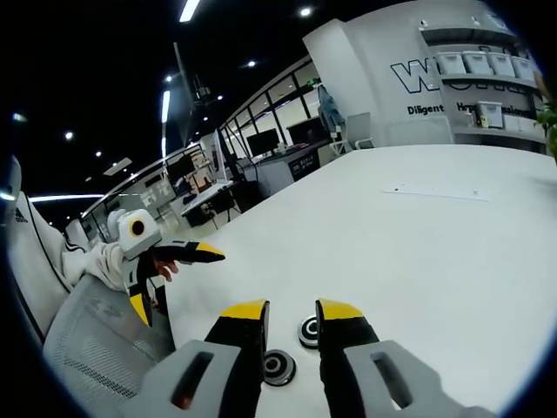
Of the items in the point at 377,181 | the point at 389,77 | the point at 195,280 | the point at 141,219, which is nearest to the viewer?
the point at 141,219

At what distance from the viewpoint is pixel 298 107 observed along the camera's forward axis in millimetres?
3578

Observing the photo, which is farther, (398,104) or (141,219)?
(398,104)

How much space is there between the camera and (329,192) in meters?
0.570

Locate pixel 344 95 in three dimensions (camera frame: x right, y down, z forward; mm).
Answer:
(768, -1615, 2047)

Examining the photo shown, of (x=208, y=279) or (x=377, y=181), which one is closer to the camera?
(x=208, y=279)

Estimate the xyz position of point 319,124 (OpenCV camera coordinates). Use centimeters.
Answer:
(55.1, -154.2, 285.8)

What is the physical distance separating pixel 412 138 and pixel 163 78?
3478 millimetres

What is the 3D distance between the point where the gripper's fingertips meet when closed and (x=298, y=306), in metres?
0.124

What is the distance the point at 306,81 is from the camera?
120.79 inches

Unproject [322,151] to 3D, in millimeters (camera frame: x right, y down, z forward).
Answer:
(479, -858, 2408)

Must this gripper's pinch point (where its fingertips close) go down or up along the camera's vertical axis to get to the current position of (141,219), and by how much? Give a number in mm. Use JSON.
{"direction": "up", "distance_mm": 55}

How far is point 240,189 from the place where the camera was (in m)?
2.824

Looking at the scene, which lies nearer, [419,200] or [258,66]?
[419,200]

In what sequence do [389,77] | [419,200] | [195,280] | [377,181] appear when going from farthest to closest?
[389,77] → [377,181] → [195,280] → [419,200]

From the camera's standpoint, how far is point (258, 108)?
426.2 cm

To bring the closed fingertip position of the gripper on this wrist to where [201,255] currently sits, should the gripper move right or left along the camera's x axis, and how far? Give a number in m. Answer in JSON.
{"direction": "left", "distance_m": 0.133}

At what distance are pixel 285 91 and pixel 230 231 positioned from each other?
409.2 centimetres

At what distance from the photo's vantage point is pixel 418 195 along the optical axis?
356 millimetres

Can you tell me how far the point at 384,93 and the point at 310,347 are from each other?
2643mm

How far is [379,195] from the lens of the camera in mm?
431

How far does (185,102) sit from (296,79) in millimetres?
3669

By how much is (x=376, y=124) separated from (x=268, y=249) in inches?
92.16

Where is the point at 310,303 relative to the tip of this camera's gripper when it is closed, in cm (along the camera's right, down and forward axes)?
(2.7, 5.9, 10.4)

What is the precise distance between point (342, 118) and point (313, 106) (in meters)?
1.458

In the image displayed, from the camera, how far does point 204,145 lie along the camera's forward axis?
4.647 meters

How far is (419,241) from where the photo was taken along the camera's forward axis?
241 millimetres
